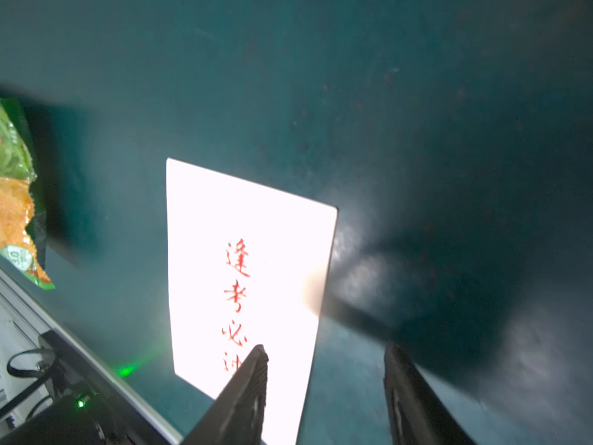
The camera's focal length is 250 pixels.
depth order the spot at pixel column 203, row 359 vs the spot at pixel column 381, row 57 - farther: The spot at pixel column 203, row 359
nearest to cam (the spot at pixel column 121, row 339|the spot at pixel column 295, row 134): The spot at pixel column 295, row 134
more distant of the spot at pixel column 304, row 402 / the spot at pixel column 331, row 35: The spot at pixel column 304, row 402
